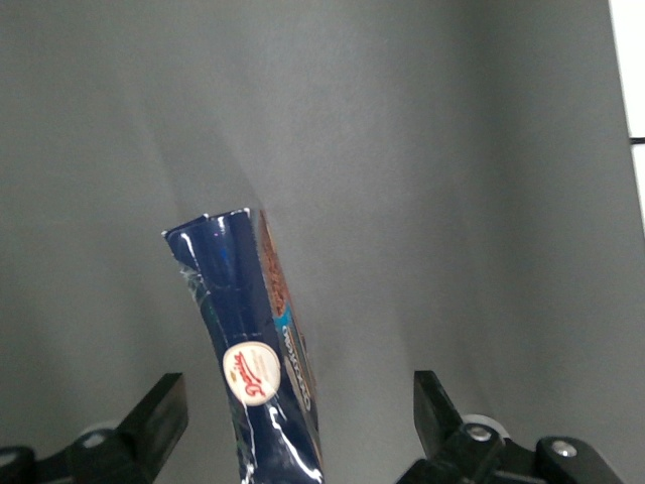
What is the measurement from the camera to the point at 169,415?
0.134m

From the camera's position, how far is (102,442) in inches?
4.08

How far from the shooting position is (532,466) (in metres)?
0.097

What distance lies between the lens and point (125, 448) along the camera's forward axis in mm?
106

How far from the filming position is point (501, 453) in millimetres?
98

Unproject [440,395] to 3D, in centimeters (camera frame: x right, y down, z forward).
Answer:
(3.7, 4.8, 12.5)

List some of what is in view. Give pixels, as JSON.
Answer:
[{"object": "navy cookie box", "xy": [253, 353]}]

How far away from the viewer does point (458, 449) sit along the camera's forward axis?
0.319 ft

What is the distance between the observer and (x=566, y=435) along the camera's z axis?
0.295 m

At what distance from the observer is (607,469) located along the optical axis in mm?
89

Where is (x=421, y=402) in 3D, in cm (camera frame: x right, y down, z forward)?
(3.3, 5.4, 13.4)
